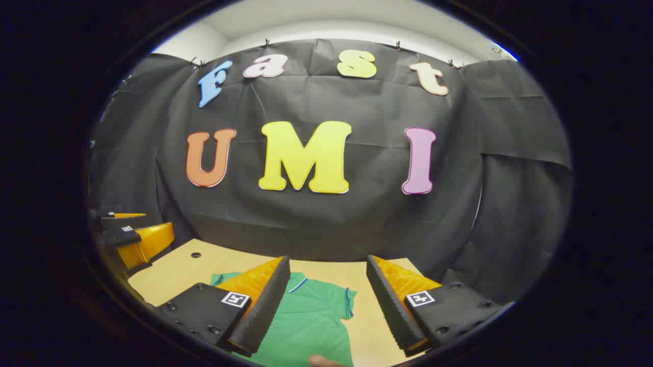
The photo places point (405, 260) at a depth of 25.4 in.
Point (337, 235) is at a depth of 25.6 in.
Along the camera's viewing axis, point (416, 131) is 22.6 in out.
From the look of it, point (252, 241) is 25.8 in from the camera.
The actual distance between point (197, 164) and point (323, 137) is close to 24.4 in.
